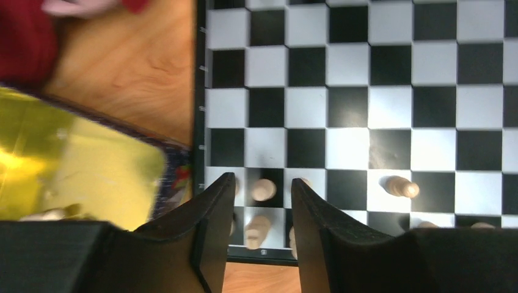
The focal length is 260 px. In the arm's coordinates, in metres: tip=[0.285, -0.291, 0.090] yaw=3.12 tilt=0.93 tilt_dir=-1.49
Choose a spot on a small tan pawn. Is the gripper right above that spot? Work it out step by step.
Small tan pawn: at (400, 186)
Where the gripper would land: (273, 176)
Offset right in the image ≈ 0.090 m
Offset up in the image ≈ -0.003 m
Image right, in the arm's axes = (cos(yaw), sin(yaw)) = (cos(3.12), sin(3.12)) = (-1.000, 0.022)
Image up, in the arm's axes = (-sin(yaw), cos(yaw)) = (-0.022, -1.000)
Move = offset right × image right + offset up × image up = 0.090 × (-1.000, 0.022) + (-0.003) × (-0.022, -1.000) = (-0.090, 0.005) m
Target = tip + move = (0.285, -0.291) + (-0.090, 0.005) = (0.195, -0.286) m
Length of the move = √((-0.090)² + 0.005²) = 0.090 m
Lined up (within 0.02 m)? 0.090 ≥ 0.02, so no
